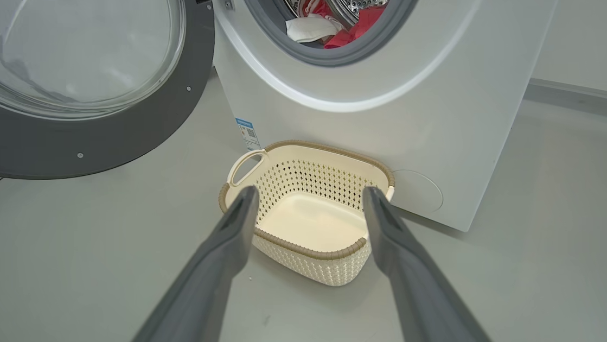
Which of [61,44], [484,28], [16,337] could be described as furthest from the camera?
[16,337]

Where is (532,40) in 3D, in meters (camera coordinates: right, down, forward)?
(0.235, -0.134, 0.274)

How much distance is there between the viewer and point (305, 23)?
477 millimetres

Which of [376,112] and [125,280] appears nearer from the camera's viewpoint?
[376,112]

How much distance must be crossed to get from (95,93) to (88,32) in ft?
0.27

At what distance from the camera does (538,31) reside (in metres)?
0.27

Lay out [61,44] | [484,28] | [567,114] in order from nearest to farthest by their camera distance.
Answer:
[484,28], [61,44], [567,114]

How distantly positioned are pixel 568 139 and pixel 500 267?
0.45 m

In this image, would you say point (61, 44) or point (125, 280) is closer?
point (61, 44)

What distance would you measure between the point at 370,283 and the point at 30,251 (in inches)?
31.91

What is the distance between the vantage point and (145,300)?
480mm

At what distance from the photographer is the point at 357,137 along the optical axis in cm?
48.9

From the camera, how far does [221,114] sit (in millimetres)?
1046

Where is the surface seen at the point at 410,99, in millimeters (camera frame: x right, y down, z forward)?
(152, -103, 389)

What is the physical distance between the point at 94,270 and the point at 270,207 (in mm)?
409

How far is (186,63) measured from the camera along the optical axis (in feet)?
1.57

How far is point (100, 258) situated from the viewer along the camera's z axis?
1.888 ft

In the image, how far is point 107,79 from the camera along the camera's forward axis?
40.5 cm

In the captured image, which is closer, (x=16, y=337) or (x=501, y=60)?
(x=501, y=60)

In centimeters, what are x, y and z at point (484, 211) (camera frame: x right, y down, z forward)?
(36.1, 8.1, 52.8)

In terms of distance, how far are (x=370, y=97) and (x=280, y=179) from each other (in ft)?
0.87

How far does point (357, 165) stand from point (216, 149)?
1.715 feet

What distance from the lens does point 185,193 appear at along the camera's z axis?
2.349 ft
